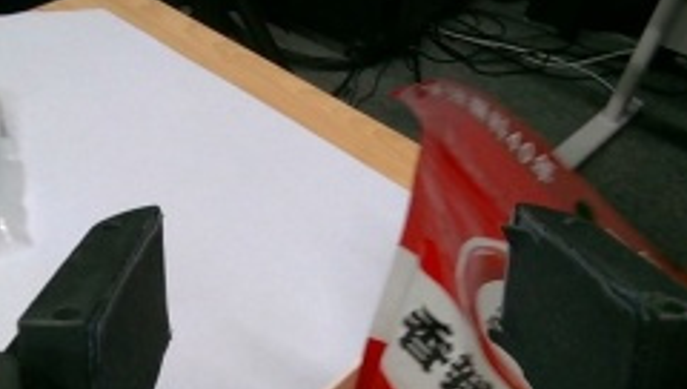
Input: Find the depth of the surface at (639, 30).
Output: 206.5 cm
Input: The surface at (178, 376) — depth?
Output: 35.6 cm
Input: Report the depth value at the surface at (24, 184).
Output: 44.9 cm
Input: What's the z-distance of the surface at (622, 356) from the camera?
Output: 7.3 cm
